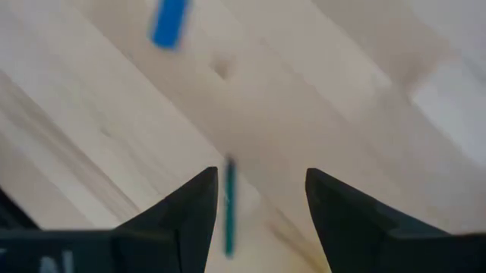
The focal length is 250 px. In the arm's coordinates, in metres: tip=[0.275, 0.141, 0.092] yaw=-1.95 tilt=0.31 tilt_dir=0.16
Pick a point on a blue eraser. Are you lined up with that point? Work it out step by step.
Blue eraser: at (169, 16)
Where the gripper would land: (275, 145)
Offset right in the image ≈ -0.090 m
Offset up in the image ≈ 0.109 m
Image right, in the arm's axes = (cos(yaw), sin(yaw)) = (cos(-1.95), sin(-1.95)) = (-0.370, -0.929)
Image up, in the arm's axes = (-sin(yaw), cos(yaw)) = (0.929, -0.370)
Move = offset right · image right + offset up · image up = -0.090 · (-0.370, -0.929) + 0.109 · (0.929, -0.370) = (0.135, 0.043) m
New position = tip + move = (0.275, 0.141) + (0.135, 0.043) = (0.410, 0.184) m
Distance to move = √(0.135² + 0.043²) = 0.142 m
Lined up (within 0.02 m)? 0.142 ≥ 0.02, so no
